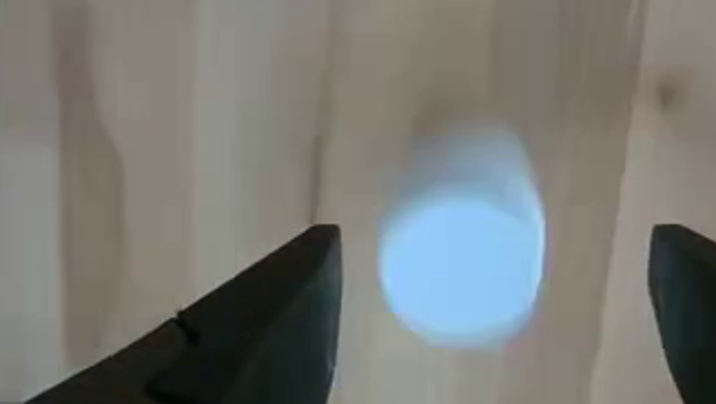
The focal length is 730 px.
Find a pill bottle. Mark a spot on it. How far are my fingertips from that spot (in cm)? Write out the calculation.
Where the fingertips would meet: pixel (514, 267), depth ≈ 10.9 cm
Pill bottle: pixel (464, 260), depth ≈ 17.6 cm
Forward = object depth - fingertip depth = 17.6 - 10.9 = 6.7 cm
Right of the fingertips ≈ -0.6 cm
Down from the fingertips ≈ 1.0 cm
Distance = sqrt(forward^2 + right^2 + down^2) = sqrt(6.7^2 + (-0.6)^2 + 1.0^2) = 6.8 cm
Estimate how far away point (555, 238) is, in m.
0.231
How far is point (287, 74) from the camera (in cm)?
22.3
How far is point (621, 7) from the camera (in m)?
0.213
